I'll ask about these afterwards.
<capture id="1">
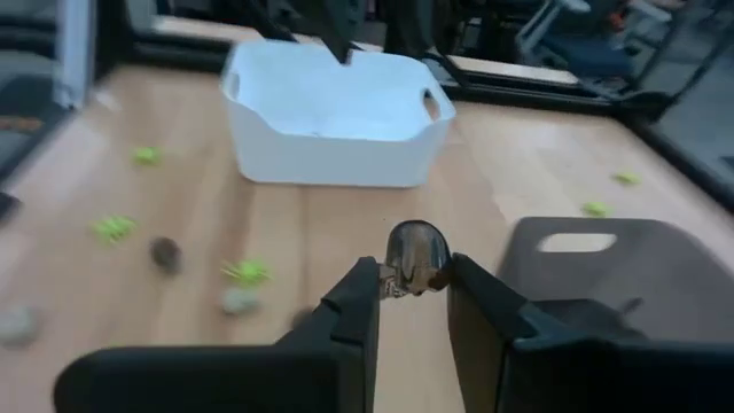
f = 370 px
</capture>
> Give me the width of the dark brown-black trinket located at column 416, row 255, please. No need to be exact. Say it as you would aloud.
Eighteen millimetres.
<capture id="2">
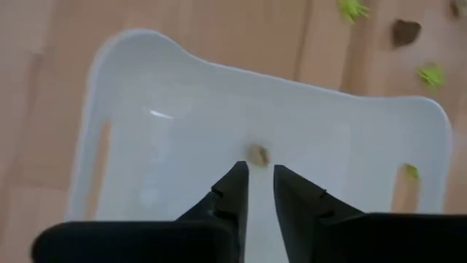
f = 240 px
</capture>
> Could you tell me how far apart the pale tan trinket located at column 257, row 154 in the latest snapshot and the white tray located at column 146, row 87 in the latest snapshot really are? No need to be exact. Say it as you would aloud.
One hundred two millimetres.
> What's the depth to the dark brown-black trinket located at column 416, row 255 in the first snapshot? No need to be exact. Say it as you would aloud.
One hundred one millimetres.
